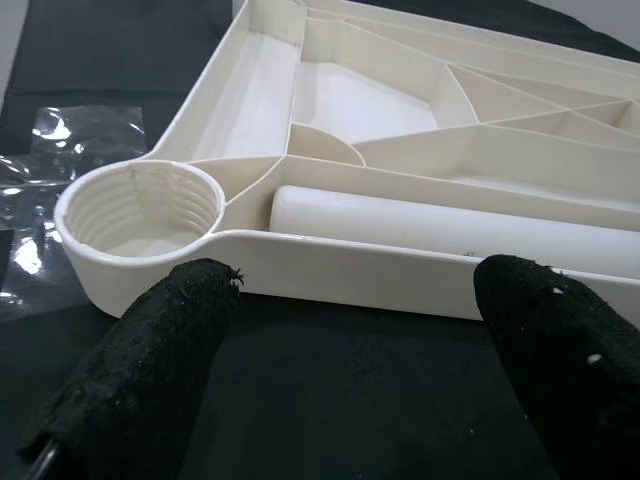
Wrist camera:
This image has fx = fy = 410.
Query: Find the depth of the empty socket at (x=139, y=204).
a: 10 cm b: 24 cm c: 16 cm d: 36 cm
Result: c
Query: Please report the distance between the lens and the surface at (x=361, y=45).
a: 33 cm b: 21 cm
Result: a
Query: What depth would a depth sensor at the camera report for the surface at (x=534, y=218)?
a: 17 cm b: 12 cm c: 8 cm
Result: a
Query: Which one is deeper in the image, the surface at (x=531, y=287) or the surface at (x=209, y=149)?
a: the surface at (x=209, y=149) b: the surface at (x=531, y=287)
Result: a
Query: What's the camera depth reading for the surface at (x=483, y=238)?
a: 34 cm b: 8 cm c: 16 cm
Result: c
